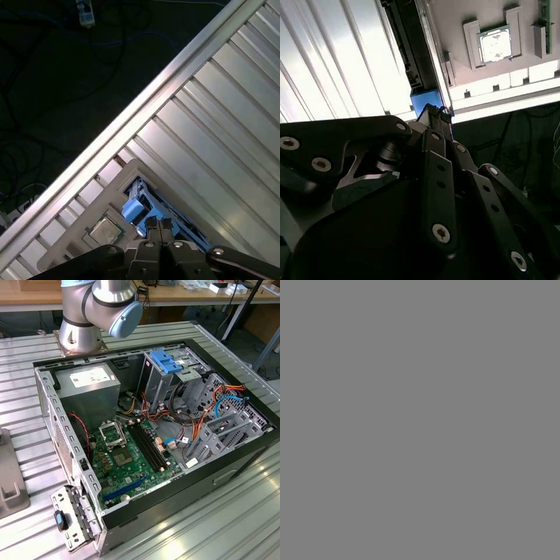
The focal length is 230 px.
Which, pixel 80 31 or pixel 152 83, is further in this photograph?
pixel 80 31

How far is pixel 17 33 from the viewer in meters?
1.134

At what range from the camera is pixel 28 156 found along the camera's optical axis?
1.134 m

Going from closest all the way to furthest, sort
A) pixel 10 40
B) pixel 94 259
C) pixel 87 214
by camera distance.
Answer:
pixel 94 259, pixel 87 214, pixel 10 40

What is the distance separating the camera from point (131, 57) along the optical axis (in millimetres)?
1156

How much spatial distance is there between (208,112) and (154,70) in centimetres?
87.9

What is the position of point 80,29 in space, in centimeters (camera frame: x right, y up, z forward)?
(-29.5, 55.1, 115.1)

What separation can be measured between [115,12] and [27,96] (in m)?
0.610

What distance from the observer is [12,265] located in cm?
31.9

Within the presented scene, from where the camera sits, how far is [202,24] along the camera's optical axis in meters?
1.171

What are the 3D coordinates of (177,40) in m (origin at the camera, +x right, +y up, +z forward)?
(0.190, 0.505, 1.166)

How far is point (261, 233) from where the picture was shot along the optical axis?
12.96 inches

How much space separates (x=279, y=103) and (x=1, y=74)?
1221 millimetres

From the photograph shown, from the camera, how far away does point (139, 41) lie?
1160 mm

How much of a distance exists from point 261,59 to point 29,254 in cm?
43.7

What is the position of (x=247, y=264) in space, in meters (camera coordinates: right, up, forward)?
(0.046, -0.054, 0.097)

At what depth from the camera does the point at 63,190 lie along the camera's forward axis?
32.7cm

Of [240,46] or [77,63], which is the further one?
[77,63]

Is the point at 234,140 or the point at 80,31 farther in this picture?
the point at 80,31

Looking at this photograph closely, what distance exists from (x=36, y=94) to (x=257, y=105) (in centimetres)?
106.4

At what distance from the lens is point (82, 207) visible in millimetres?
325

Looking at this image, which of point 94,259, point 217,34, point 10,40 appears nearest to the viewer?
point 94,259

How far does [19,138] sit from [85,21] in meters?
0.660
